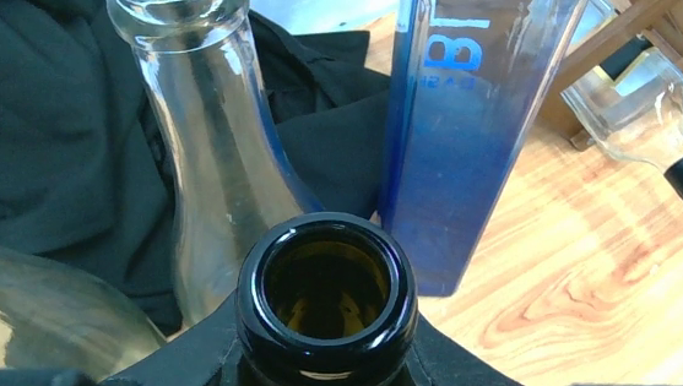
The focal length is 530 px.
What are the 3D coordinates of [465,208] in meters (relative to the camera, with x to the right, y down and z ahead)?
(0.067, 0.009, 0.289)

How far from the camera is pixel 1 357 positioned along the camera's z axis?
169 mm

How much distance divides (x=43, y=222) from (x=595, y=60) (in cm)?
36.6

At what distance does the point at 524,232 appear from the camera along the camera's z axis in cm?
41.8

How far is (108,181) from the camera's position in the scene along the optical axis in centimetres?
32.4

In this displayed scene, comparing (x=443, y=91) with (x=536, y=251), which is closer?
(x=443, y=91)

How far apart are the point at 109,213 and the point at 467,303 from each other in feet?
0.831

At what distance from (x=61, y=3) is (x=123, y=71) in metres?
0.061

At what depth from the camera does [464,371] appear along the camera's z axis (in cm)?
8.3

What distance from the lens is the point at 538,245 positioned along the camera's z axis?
16.19 inches

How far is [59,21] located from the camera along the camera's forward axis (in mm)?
348

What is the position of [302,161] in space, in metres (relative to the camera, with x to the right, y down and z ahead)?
(-0.027, -0.021, 0.364)

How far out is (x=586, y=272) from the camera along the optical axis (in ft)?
1.306

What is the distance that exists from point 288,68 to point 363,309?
0.340m

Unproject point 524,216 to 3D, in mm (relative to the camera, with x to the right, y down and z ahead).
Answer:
(146, 19, 427)

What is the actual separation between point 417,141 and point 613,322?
0.782 feet

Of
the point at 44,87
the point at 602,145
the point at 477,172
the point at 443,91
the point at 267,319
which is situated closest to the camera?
the point at 267,319

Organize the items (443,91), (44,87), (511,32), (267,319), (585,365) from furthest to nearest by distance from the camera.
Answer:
(585,365) > (44,87) > (443,91) > (511,32) > (267,319)

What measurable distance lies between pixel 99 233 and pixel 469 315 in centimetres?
25.7

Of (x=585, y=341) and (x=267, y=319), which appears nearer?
(x=267, y=319)

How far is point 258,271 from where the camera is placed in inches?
3.65

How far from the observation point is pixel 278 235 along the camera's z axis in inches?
3.83

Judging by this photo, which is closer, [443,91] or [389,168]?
[443,91]
